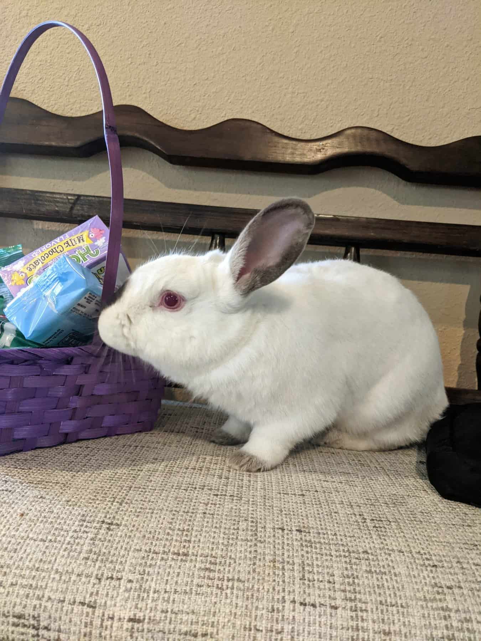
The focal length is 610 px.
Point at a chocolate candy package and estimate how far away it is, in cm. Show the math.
Pixel: (58, 305)
Opposite edges: (21, 332), (97, 278)
Span in pixels = √((97 - 21)² + (332 - 278)²) = 93 px
Physical span ≈ 8.9 cm
Depth = focal length · physical span / span in pixels = 610 · 8.9 / 93 = 58.4 cm
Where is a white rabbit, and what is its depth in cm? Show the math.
Pixel: (286, 342)
Opposite edges: (122, 291), (445, 394)
Span in pixels = √((445 - 122)² + (394 - 291)²) = 339 px
Physical span ≈ 34.2 cm
Depth = focal length · physical span / span in pixels = 610 · 34.2 / 339 = 61.5 cm
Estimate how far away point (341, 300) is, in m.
0.657
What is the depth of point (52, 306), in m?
0.569
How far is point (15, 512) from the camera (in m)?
0.469
